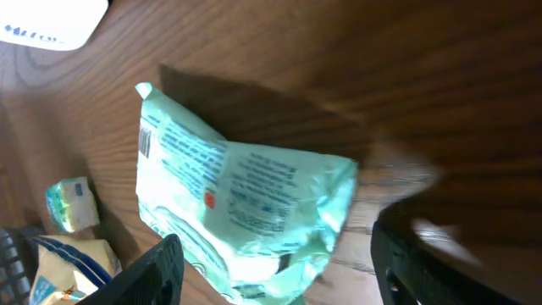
Tell me whether the small barcode sits left of the fingers.
yes

Compute the left/right, up/down and forward/back components of the move to the packet, in the hand frame. Measure in millimetres. Roughly is fine. Digits only. Positive means right and up and forward.
(-9, +10, +17)

in gripper-cam coordinates, is the small barcode an up move or a down move?
up

